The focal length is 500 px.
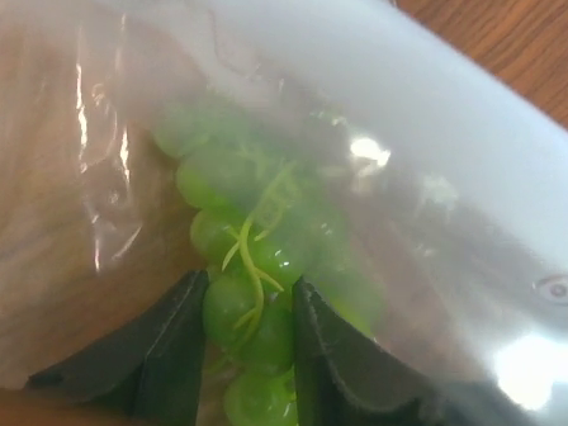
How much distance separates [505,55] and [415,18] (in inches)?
2.30

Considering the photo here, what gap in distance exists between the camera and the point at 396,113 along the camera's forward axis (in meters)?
0.182

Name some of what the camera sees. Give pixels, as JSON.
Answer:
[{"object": "clear film", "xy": [434, 124]}]

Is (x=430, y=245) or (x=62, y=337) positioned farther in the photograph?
(x=430, y=245)

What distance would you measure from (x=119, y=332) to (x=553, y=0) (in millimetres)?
289

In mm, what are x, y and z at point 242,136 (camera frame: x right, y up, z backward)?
(-13, 24, -151)

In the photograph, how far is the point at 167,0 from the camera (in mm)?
163

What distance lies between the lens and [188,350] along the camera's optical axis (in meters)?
0.109

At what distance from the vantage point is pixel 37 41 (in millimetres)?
159

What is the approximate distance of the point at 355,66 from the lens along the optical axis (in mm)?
176

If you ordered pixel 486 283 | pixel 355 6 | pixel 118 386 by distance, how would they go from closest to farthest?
1. pixel 118 386
2. pixel 355 6
3. pixel 486 283

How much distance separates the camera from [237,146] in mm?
147

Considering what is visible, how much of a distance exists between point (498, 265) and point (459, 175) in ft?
0.136

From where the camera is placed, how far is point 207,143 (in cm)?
14.7

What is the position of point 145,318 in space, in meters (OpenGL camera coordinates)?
(-0.030, -0.022, -0.105)

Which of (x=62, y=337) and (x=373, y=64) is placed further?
(x=373, y=64)

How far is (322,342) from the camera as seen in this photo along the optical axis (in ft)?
0.306

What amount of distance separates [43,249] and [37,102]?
48 millimetres
